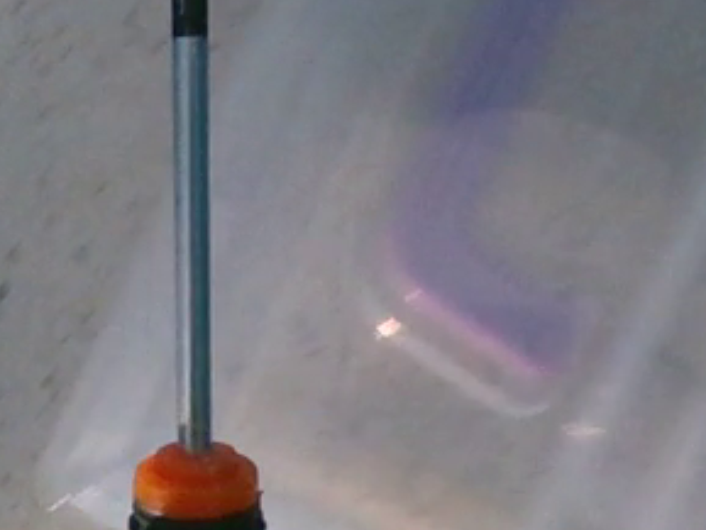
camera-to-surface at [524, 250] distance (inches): 9.9
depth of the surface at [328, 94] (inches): 10.3
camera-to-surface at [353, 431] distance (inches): 9.9
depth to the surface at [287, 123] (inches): 10.3
